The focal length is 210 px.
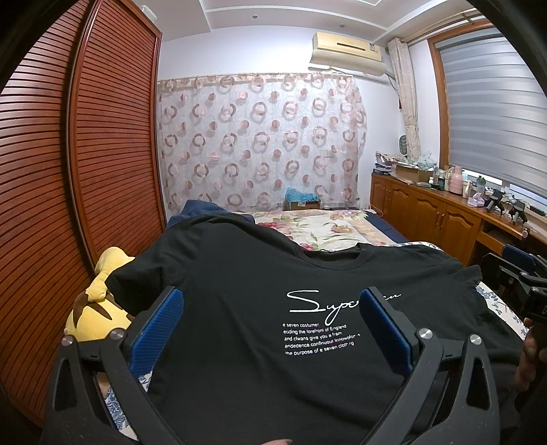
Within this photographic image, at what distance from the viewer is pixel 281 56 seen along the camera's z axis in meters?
1.67

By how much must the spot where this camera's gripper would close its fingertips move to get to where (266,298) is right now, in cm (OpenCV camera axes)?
(-0.6, 6.4, 15.1)

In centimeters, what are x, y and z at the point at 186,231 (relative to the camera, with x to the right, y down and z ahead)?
(-14.1, 0.6, 33.0)

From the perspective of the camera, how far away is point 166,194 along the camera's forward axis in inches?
82.00

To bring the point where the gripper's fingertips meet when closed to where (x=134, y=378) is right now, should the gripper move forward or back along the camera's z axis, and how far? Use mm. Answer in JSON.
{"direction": "back", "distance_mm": 88}

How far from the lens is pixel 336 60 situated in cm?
159.7

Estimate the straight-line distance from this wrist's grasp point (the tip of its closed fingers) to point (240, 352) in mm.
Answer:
138

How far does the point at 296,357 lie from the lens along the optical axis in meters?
0.21

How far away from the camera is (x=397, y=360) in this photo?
6.1 centimetres

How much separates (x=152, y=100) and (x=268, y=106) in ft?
4.05

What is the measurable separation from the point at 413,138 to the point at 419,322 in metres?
2.24

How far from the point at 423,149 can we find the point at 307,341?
236.1 cm

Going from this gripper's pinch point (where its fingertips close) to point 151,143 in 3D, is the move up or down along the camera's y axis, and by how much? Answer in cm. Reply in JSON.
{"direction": "up", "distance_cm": 54.2}

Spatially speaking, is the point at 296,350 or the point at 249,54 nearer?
the point at 296,350

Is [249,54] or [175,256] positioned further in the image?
[249,54]

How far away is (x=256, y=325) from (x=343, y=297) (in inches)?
5.71

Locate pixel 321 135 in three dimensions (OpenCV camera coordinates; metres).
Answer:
(0.525, -0.966, 2.013)

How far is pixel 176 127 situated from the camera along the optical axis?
1.84 meters

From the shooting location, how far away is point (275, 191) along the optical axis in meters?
2.21

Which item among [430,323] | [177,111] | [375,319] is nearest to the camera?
[375,319]

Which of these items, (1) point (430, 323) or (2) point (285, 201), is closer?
(1) point (430, 323)

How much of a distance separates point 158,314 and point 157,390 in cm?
17.4

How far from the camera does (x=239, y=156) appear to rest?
2034 mm

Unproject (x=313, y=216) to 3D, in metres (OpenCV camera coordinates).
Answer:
(0.304, -0.084, 1.507)

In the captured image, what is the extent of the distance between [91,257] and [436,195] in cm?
208.6

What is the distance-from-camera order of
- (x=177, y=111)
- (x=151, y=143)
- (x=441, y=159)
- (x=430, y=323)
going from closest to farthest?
(x=430, y=323)
(x=151, y=143)
(x=441, y=159)
(x=177, y=111)

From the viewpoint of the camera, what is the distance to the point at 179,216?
1.207 ft
